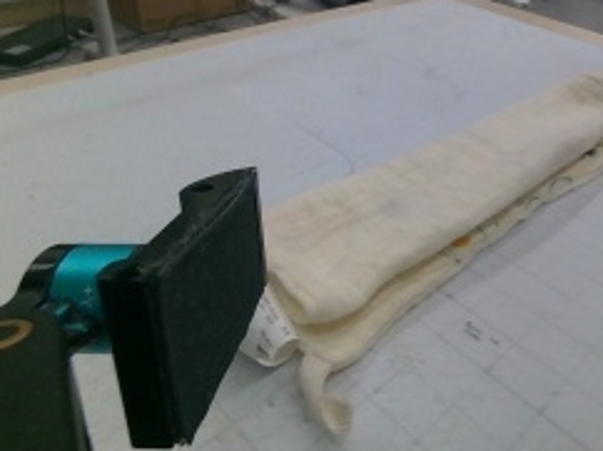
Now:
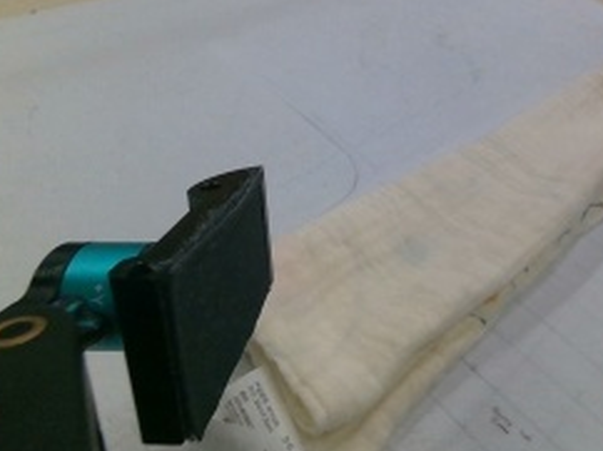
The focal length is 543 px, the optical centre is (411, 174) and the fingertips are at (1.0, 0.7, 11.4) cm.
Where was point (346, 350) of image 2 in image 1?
[337, 275]
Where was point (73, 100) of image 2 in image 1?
[120, 130]
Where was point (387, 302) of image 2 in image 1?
[371, 242]
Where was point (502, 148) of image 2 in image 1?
[474, 137]
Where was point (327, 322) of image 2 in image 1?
[322, 259]
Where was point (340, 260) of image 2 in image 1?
[333, 216]
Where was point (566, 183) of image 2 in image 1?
[528, 154]
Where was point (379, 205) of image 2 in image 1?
[367, 179]
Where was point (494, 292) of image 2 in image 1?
[464, 234]
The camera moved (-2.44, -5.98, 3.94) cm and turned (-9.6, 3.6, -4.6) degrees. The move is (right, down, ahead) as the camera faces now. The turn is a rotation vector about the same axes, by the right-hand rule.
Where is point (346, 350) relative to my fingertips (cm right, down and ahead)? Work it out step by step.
In image 1: (337, 275)
Lens distortion: small
With the camera's turn undone = (337, 275) rotated by (9.6, -3.6, 4.6) degrees = (299, 176)
Parallax in y = 176 - 350 = -174 px
Pixels from centre = 176 - 174 = 2 px
Depth = (focal length * move down - pixels from centre * move ahead) / parallax = (543 * (-5.98) - 2 * 3.94) / (-174) = (-3247.14 - 7.88) / (-174) = -3255.02 / (-174) = 18.7 cm
Right of the camera = (x - centre x) * depth / focal length = (346 - 411) * 18.7 / 543 = -2.2 cm
Down from the camera = (y - centre y) * depth / focal length = (350 - 174) * 18.7 / 543 = 6.1 cm
From the fingertips = (right, down, depth) - fingertips = (-2.2, 6.1, 18.7) - (1.0, 0.7, 11.4) = (-3.2, 5.4, 7.3) cm
Is that point where the fingertips would close? no
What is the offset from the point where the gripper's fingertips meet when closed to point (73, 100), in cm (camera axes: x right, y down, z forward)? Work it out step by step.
In image 1: (120, 130)
Lens distortion: small
With the camera's turn undone = (120, 130) rotated by (9.6, -3.6, 4.6) degrees = (73, 6)
Parallax in y = 6 - 100 = -94 px
Pixels from centre = 6 - 174 = -168 px
Depth = (focal length * move down - pixels from centre * move ahead) / parallax = (543 * (-5.98) - (-168) * 3.94) / (-94) = (-3247.14 - (-661.92)) / (-94) = -2585.22 / (-94) = 27.5 cm
Right of the camera ~ -17.3 cm
Down from the camera ~ -3.8 cm
From the fingertips = (right, down, depth) - fingertips = (-17.3, -3.8, 27.5) - (1.0, 0.7, 11.4) = (-18.3, -4.5, 16.1) cm
Is that point where the fingertips would close? no
